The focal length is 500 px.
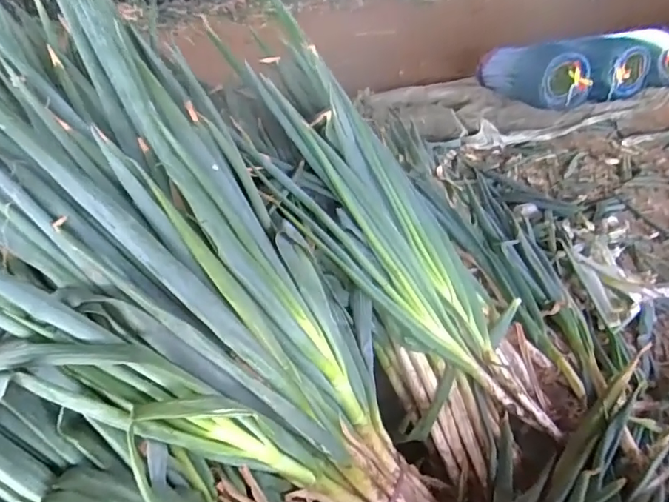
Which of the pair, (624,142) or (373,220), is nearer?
(373,220)

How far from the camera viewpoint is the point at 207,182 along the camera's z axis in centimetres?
63.3

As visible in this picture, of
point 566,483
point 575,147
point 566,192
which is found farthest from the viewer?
point 575,147

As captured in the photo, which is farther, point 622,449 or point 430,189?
point 430,189

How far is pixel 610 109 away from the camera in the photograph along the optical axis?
7.673ft

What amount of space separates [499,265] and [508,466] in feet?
1.519

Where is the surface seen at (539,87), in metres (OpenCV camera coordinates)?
(0.986, -0.783, 2.411)

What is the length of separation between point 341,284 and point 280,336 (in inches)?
10.86

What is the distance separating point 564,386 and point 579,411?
0.194 ft

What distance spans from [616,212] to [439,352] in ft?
3.442

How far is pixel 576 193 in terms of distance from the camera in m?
1.774

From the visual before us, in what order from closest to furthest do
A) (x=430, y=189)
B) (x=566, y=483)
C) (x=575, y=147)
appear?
(x=566, y=483), (x=430, y=189), (x=575, y=147)

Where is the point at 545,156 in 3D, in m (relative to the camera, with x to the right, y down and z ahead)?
(0.857, -0.381, 2.019)

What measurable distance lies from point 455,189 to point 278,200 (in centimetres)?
72.2

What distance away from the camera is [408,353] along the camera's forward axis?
92.4 centimetres

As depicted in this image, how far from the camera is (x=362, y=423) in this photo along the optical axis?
0.760 metres

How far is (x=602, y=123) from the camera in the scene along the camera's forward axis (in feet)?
7.130

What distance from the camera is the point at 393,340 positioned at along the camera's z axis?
936 millimetres

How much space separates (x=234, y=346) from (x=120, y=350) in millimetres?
125

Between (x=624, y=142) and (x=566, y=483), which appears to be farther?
(x=624, y=142)

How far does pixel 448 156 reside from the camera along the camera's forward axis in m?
2.018

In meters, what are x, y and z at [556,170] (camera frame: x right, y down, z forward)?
(0.860, -0.309, 1.919)

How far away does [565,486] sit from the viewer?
861 mm
